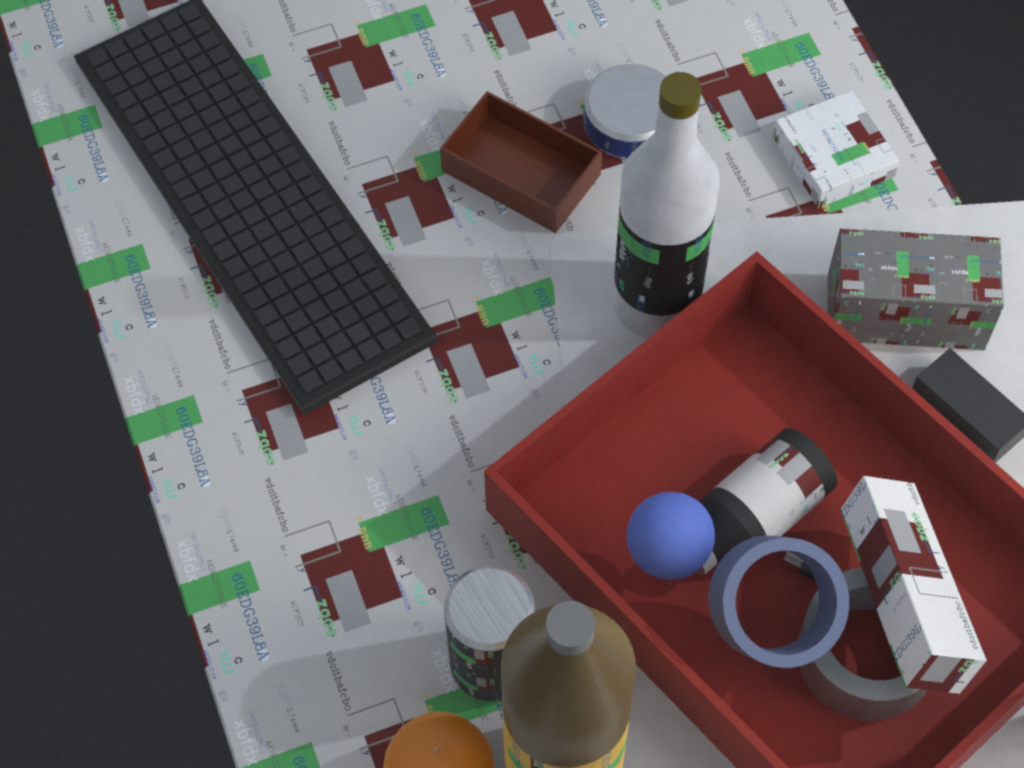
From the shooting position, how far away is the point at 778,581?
150.9cm

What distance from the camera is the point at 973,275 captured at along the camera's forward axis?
1.556 meters

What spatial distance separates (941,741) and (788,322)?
36.6 centimetres

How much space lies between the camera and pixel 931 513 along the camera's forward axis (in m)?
1.536

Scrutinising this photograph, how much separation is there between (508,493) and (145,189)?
472mm

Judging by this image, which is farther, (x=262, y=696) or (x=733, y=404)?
(x=733, y=404)

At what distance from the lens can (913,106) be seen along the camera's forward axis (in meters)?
2.783

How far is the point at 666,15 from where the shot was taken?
5.842 feet

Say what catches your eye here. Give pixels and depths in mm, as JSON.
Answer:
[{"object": "bottle", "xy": [665, 214], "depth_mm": 1450}]

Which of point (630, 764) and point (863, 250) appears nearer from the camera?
point (630, 764)

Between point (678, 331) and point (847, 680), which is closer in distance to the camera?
point (847, 680)

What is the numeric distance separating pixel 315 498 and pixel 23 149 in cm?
139.9

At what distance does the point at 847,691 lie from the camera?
1.416 metres

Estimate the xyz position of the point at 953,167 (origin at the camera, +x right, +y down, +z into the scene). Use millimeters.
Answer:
(634, -311, 2732)

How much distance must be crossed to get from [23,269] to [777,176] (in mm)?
1340

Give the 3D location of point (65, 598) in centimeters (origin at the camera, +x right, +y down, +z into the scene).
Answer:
(-57.2, 27.5, 243.4)

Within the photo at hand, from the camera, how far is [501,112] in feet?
5.604

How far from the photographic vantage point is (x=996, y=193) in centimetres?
271.1
